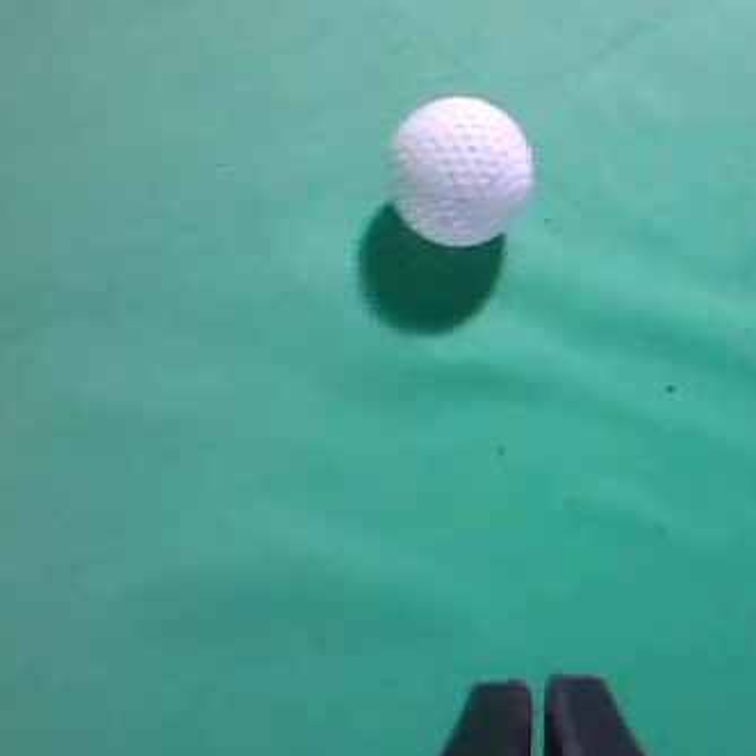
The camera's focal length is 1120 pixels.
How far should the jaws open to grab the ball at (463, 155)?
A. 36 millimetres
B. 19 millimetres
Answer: A
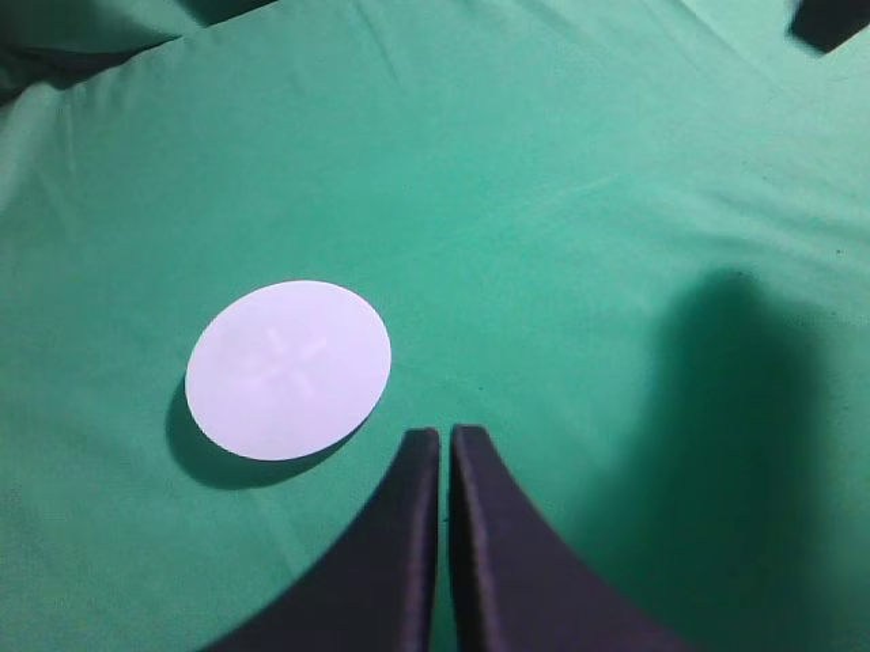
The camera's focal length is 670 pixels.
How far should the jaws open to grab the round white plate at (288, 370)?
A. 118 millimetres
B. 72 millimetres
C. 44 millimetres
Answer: A
